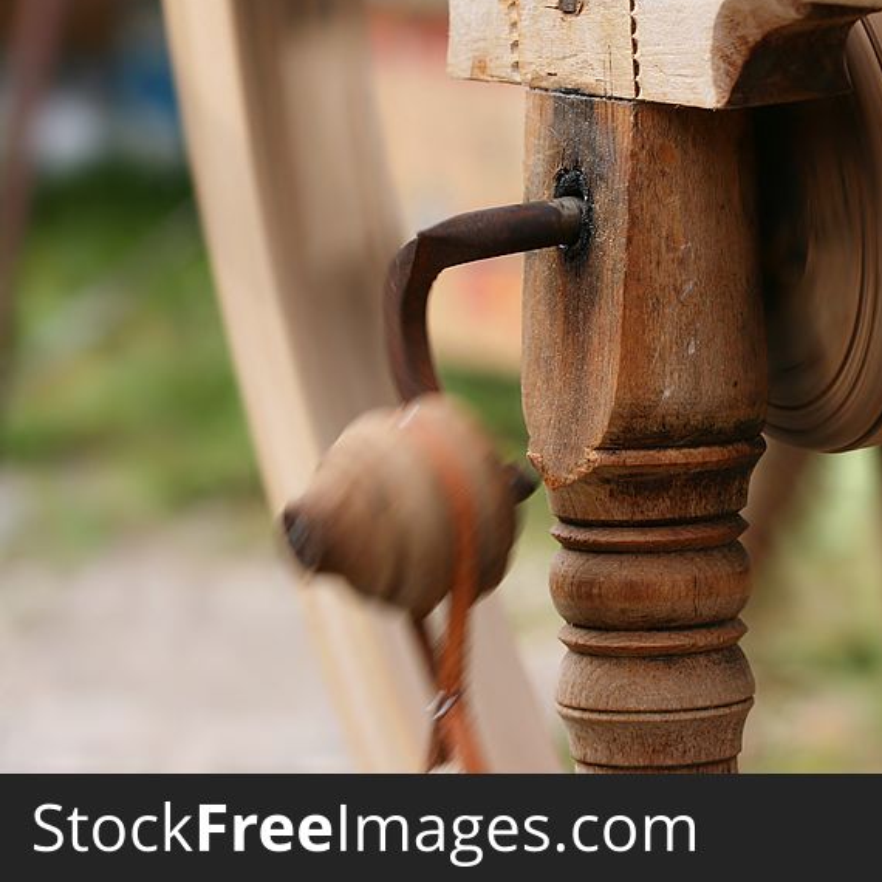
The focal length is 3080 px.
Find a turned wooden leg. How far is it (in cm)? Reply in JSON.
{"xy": [649, 423], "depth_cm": 65.2}
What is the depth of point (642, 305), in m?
0.65
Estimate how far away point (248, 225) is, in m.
0.88
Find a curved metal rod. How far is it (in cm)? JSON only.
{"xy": [458, 252], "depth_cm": 64.2}
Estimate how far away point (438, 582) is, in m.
0.61
